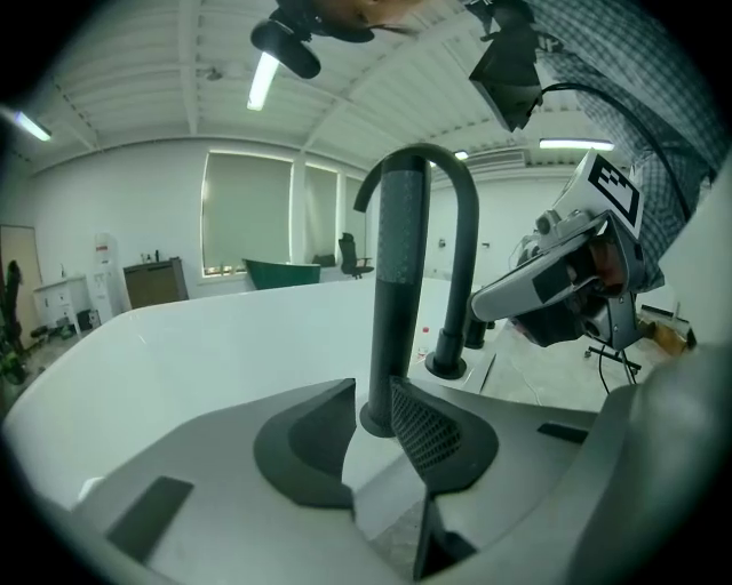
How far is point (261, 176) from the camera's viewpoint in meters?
2.51

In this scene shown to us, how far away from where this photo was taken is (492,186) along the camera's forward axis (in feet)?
9.84

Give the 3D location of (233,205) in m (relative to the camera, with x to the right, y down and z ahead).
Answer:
(-2.352, -1.460, 2.336)

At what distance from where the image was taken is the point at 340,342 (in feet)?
2.74

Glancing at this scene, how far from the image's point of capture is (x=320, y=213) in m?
3.38

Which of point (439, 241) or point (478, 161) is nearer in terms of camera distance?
point (478, 161)

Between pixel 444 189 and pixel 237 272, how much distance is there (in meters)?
4.99

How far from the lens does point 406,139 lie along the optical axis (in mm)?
2581

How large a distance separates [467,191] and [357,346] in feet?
2.84

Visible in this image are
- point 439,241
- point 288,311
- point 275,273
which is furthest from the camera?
point 439,241

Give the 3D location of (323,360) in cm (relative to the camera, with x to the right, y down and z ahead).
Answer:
(-22.7, 34.0, 77.5)

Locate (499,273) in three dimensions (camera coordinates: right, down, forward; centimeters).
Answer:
(285.4, -35.5, 330.5)

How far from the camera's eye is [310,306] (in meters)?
0.74

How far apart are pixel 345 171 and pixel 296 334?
13.130 ft

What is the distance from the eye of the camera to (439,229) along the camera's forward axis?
4.25 m

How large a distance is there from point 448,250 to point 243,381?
463.8cm

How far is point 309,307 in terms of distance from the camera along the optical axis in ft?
2.40

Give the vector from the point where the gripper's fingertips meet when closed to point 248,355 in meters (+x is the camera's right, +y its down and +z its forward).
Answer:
(-0.475, 0.202, 0.448)

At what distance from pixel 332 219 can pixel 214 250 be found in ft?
7.81

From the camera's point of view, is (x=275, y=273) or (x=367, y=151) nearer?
(x=275, y=273)

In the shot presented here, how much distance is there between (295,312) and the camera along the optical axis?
69.3cm

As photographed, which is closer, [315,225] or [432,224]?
[315,225]

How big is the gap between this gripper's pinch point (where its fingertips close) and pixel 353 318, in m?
0.78

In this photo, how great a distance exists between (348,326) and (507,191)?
13.947 ft

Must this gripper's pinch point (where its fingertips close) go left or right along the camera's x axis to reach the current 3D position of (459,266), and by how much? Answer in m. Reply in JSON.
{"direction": "right", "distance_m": 0.088}

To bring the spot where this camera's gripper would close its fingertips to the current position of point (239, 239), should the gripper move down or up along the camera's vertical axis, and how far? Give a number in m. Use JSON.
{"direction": "up", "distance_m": 0.937}

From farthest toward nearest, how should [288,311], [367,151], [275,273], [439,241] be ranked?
[439,241] → [367,151] → [275,273] → [288,311]
